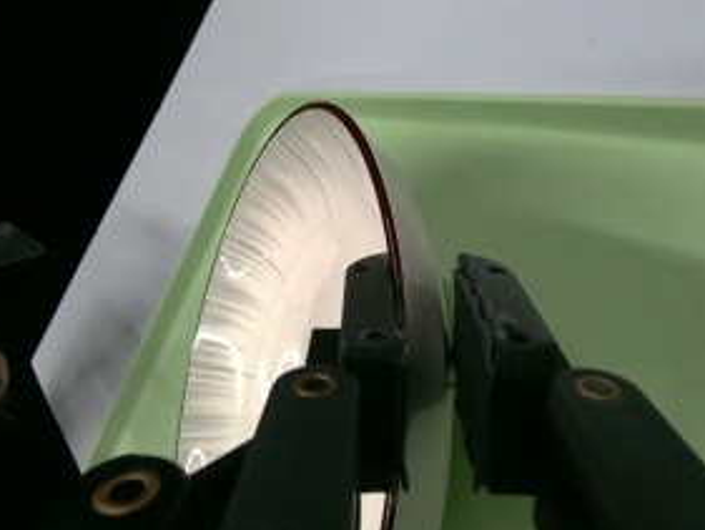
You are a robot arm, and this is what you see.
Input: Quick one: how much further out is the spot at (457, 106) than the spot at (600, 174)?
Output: 4.3 cm
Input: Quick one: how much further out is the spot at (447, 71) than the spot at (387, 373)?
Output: 16.1 cm
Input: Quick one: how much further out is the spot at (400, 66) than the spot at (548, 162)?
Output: 7.9 cm
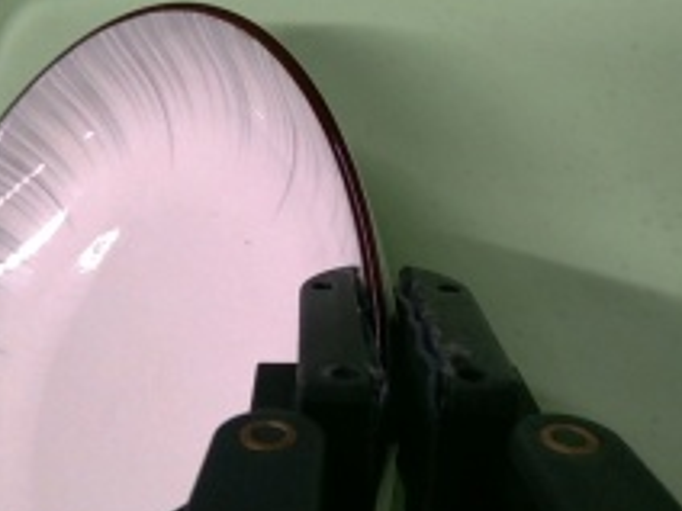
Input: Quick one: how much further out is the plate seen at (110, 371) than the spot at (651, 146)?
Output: 6.7 cm
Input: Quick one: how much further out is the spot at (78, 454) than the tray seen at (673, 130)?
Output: 6.8 cm
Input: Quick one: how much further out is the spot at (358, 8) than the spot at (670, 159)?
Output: 5.2 cm
